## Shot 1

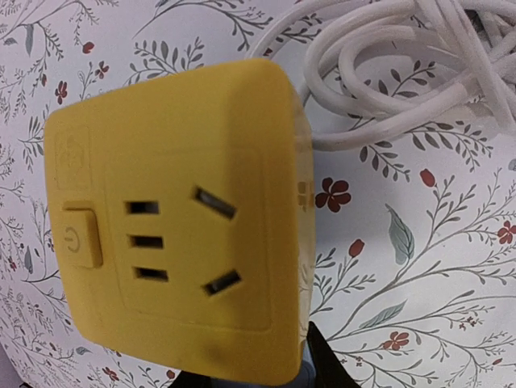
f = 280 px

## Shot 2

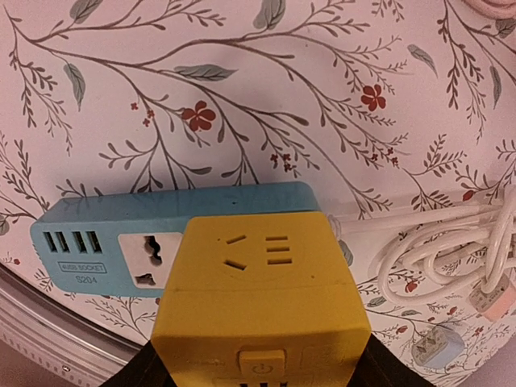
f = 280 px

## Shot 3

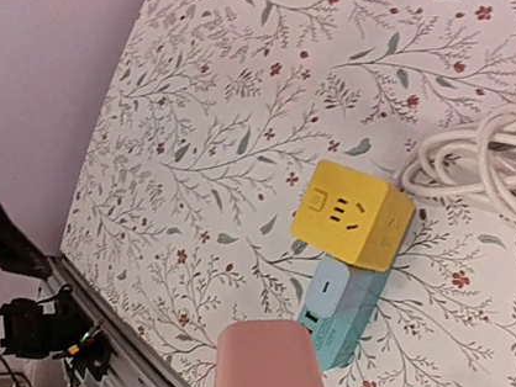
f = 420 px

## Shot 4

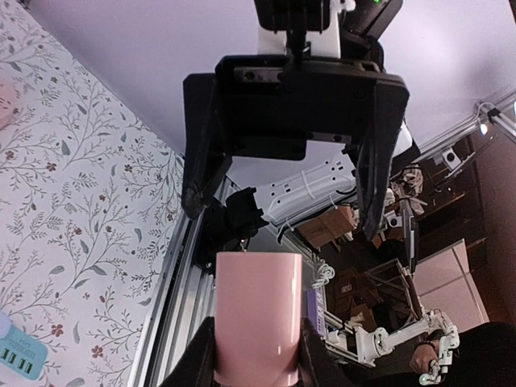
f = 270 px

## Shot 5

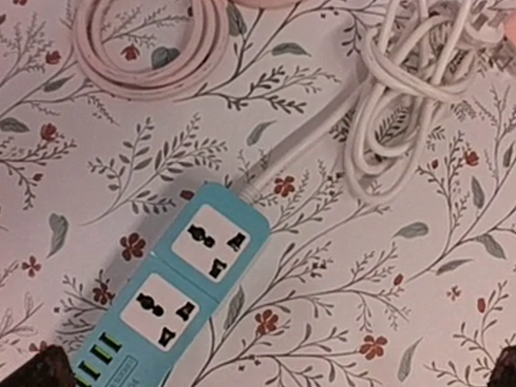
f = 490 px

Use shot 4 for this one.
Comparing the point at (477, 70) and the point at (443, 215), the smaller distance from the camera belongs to the point at (477, 70).
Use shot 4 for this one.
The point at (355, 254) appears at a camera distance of 3941 millimeters.
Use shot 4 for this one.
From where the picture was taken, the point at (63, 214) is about 347 millimeters away.
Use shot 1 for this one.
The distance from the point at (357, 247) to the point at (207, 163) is 108 millimeters.
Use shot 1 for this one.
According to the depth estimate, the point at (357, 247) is 128 millimeters from the camera.
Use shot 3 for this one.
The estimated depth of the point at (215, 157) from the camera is 505 millimeters.
